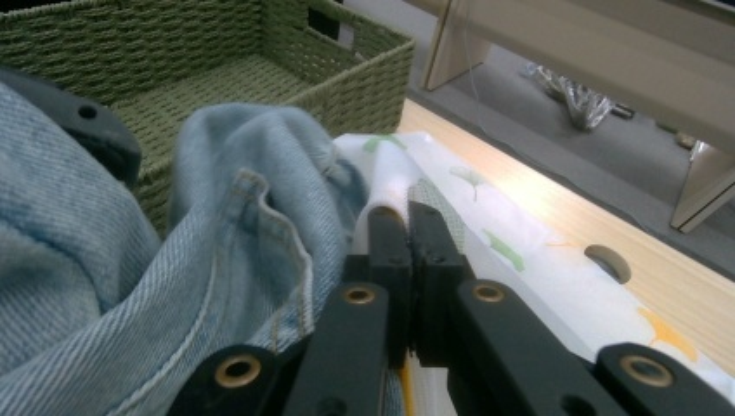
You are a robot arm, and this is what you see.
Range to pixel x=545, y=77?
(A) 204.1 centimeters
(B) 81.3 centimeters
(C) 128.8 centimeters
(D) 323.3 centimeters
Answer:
A
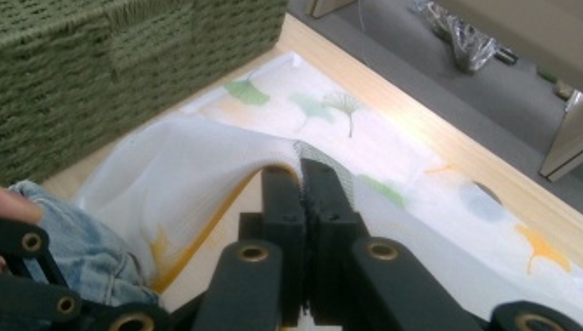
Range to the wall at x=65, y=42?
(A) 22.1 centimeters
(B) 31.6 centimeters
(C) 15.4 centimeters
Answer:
A
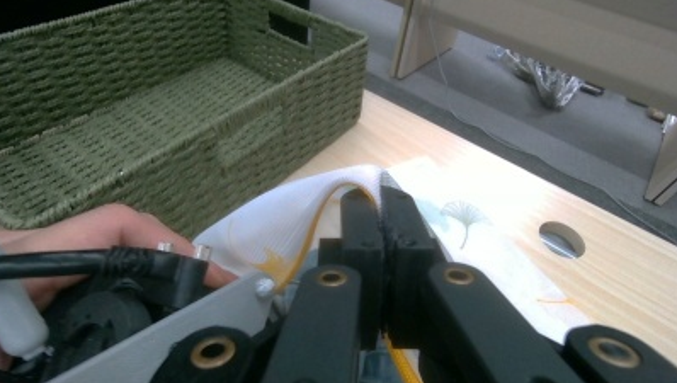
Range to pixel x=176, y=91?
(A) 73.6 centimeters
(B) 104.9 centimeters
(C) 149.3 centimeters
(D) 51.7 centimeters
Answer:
D
